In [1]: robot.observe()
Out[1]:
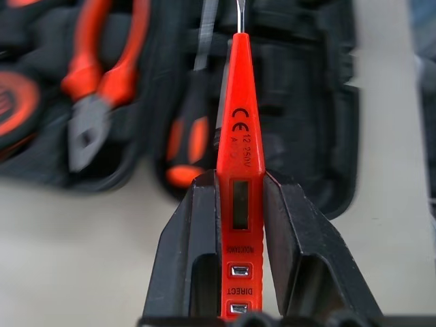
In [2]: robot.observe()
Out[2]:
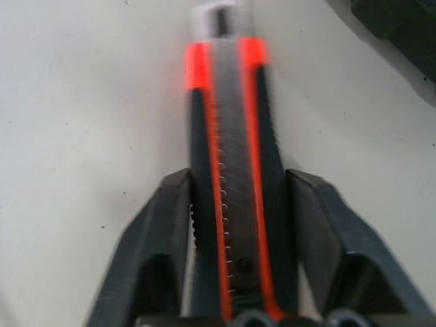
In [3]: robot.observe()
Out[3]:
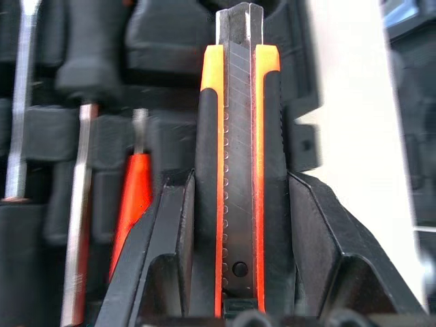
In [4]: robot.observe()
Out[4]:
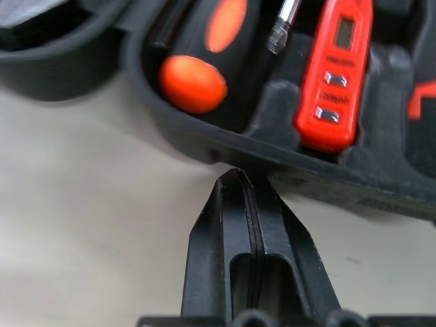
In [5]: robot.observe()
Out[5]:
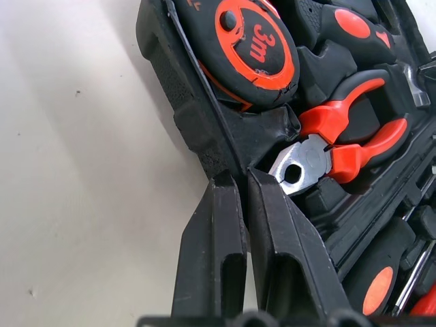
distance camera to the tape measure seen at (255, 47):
10.8 cm
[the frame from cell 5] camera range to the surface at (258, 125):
10.8 cm
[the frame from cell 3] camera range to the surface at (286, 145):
10.4 cm
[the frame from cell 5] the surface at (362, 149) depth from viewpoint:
13.7 cm
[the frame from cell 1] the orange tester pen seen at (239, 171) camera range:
9.0 cm
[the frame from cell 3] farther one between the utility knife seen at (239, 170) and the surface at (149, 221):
the utility knife seen at (239, 170)
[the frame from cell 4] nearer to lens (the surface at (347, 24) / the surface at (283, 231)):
the surface at (283, 231)
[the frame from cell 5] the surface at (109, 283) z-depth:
9.5 cm
